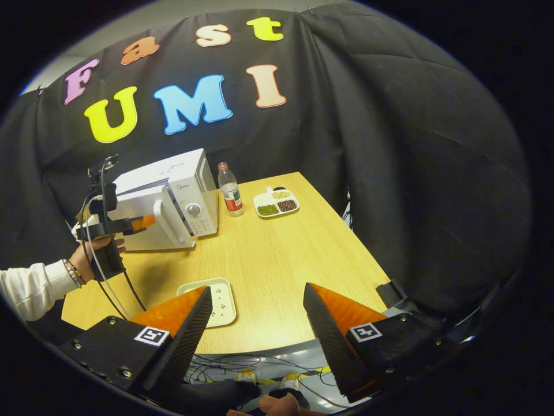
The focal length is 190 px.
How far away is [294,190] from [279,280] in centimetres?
44.9

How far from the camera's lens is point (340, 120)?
725mm

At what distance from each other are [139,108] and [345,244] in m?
1.046

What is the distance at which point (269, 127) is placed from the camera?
2.587 ft

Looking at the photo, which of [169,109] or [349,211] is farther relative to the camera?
[349,211]

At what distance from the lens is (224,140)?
2.515ft

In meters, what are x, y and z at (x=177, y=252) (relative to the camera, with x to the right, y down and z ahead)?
(-0.316, 0.163, 0.513)

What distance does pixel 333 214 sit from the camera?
0.601 meters

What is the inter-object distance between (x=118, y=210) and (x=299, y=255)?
0.558 meters

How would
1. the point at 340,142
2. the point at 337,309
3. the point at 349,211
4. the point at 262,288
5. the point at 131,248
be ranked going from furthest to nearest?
the point at 349,211 > the point at 340,142 > the point at 131,248 > the point at 262,288 > the point at 337,309

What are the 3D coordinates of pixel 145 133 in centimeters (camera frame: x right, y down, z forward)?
(-59.5, -40.4, 63.0)

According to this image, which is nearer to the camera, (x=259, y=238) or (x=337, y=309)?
(x=337, y=309)

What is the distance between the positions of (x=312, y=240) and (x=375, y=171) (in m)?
0.459

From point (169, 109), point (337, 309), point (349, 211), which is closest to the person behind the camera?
point (337, 309)

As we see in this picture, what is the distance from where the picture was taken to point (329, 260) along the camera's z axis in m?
0.451

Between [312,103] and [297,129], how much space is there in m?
0.177

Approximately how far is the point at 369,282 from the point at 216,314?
0.373 m

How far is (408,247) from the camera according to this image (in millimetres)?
663

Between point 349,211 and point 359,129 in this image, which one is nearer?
point 359,129

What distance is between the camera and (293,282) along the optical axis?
410 millimetres

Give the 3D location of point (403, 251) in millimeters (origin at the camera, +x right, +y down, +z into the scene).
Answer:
(598, 219, 688)

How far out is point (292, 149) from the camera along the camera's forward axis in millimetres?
859

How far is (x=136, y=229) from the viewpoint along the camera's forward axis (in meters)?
0.298
